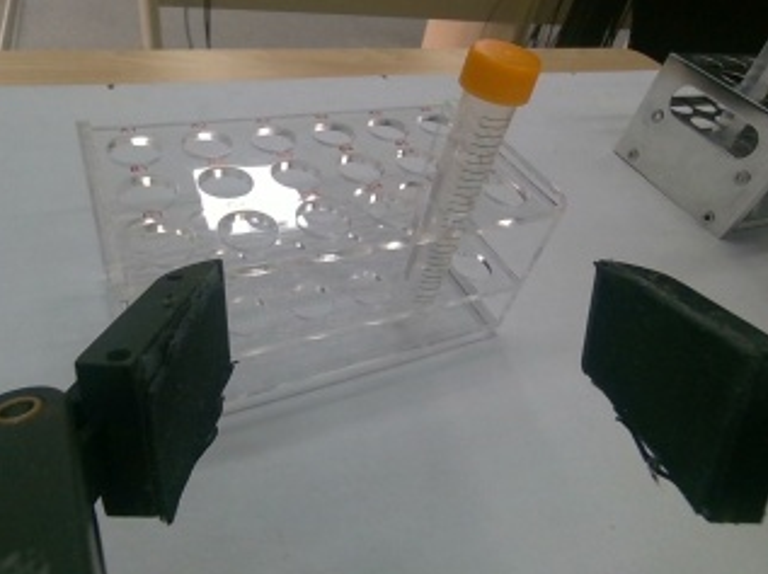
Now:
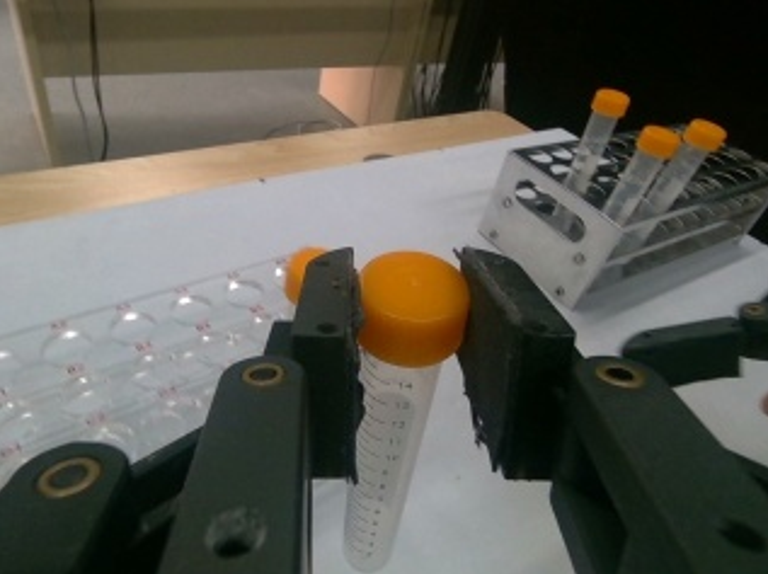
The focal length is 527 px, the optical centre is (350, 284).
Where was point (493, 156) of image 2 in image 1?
[630, 85]
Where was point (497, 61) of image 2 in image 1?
[622, 25]
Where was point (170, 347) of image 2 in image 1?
[311, 160]
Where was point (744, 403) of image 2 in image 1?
out of view
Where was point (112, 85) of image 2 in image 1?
[219, 27]
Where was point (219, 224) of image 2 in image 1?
[339, 108]
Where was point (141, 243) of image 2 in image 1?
[261, 115]
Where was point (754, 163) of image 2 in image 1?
out of view
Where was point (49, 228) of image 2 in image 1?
[173, 91]
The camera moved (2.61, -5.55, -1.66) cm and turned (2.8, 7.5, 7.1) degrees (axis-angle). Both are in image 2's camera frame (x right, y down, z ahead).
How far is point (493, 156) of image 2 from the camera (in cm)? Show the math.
Match in image 1: (630, 85)
Lens distortion: small
Corrected for the turn = (630, 85) rotated by (-2.8, -7.5, -7.1) degrees = (520, 97)
Disparity in y = 97 - 156 = -59 px
Pixels from centre = 97 - 284 = -187 px
Depth = (focal length * move down - pixels from centre * move ahead) / disparity = (527 * (-5.55) - (-187) * (-1.66)) / (-59) = (-2924.85 - 310.42) / (-59) = -3235.27 / (-59) = 54.8 cm
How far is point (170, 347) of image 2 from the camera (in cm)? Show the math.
Match in image 1: (311, 160)
Lens distortion: small
Corrected for the turn = (311, 160) rotated by (-2.8, -7.5, -7.1) degrees = (228, 195)
Disparity in y = 195 - 347 = -152 px
Pixels from centre = 195 - 284 = -89 px
Depth = (focal length * move down - pixels from centre * move ahead) / disparity = (527 * (-5.55) - (-89) * (-1.66)) / (-152) = (-2924.85 - 147.74) / (-152) = -3072.59 / (-152) = 20.2 cm
